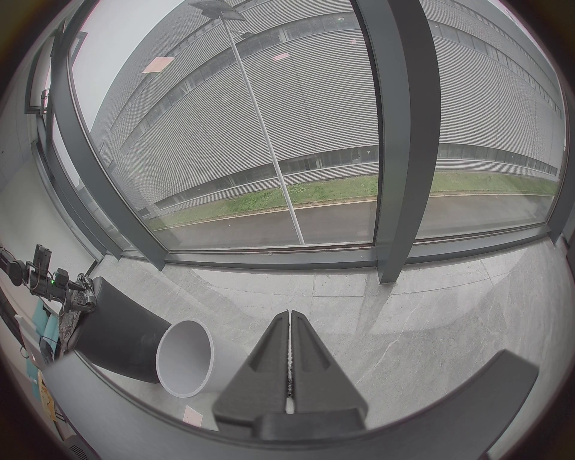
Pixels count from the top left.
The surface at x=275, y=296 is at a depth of 61.7cm.
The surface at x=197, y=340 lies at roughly 41.0cm from the camera.
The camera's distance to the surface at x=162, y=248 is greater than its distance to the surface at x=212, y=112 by 57.1cm.
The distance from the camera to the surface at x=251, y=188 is 54.6cm.
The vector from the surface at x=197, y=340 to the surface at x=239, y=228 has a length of 48.7cm.
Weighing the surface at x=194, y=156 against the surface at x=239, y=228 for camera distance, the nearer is the surface at x=194, y=156.
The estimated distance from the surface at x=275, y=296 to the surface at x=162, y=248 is 93.8cm.
